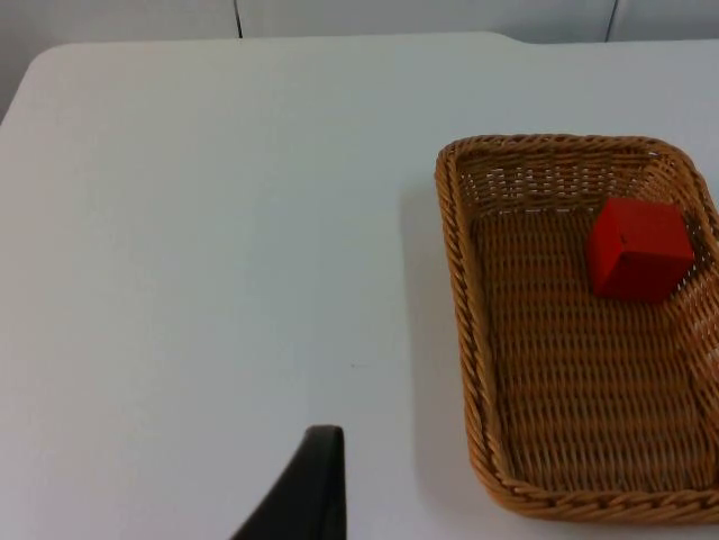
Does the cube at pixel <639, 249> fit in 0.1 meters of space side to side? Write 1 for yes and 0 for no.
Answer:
1
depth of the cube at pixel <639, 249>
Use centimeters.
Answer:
Around 45.6 centimeters
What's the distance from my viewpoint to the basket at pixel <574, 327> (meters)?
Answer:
Around 0.479 meters
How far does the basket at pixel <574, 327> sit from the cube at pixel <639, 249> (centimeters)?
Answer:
Around 6.8 centimeters
